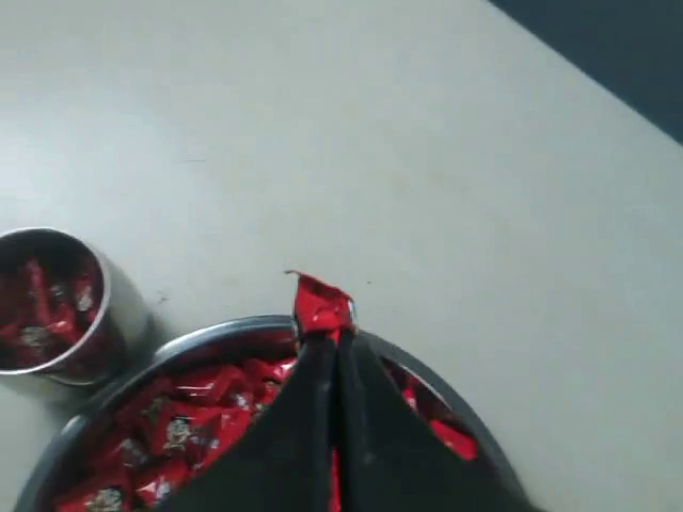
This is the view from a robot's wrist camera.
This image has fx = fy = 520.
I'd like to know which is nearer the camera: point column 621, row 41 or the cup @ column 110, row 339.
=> the cup @ column 110, row 339
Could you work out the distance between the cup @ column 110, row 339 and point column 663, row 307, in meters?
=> 0.321 m
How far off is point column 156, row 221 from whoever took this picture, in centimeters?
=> 32.7 cm
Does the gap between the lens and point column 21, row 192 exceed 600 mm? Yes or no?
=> no
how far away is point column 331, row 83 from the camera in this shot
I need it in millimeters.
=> 392 mm
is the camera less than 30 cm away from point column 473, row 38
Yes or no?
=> no
